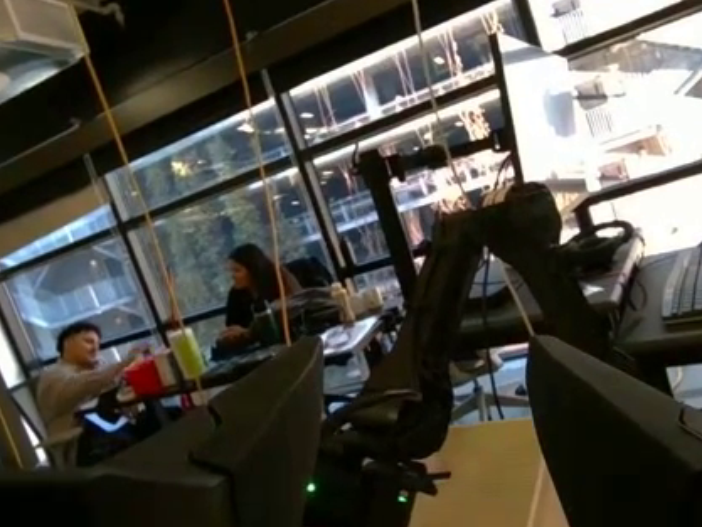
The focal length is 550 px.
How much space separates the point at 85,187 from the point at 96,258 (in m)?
0.519

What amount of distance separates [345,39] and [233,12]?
0.684 meters

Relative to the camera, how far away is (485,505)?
1.553ft

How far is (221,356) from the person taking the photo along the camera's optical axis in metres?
2.345

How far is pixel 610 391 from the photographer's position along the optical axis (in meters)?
0.078

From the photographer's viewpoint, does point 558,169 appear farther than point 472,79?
No

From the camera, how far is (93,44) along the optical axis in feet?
11.657

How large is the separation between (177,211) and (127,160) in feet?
1.515

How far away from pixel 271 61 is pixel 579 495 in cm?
344.8

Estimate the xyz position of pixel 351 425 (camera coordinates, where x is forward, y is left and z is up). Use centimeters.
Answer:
(40.4, 0.0, -12.0)

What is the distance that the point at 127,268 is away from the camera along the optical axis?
396.1 centimetres

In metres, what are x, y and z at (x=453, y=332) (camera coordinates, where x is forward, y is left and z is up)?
(0.480, -0.092, -0.061)

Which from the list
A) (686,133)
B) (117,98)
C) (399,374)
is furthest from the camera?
(117,98)

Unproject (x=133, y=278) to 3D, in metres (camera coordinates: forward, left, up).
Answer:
(3.962, 1.549, -0.109)

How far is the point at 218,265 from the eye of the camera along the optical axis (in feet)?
12.686

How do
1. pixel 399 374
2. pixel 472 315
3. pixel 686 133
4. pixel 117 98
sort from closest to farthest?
pixel 399 374
pixel 472 315
pixel 686 133
pixel 117 98

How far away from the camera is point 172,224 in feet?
12.756

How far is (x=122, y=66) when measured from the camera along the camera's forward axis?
11.538 ft

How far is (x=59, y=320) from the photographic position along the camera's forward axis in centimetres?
416.2

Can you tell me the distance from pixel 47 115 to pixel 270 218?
5.218 ft

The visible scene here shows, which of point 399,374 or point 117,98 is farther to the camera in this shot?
point 117,98

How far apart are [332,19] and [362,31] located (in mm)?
214

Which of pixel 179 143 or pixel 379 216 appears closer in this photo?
pixel 379 216
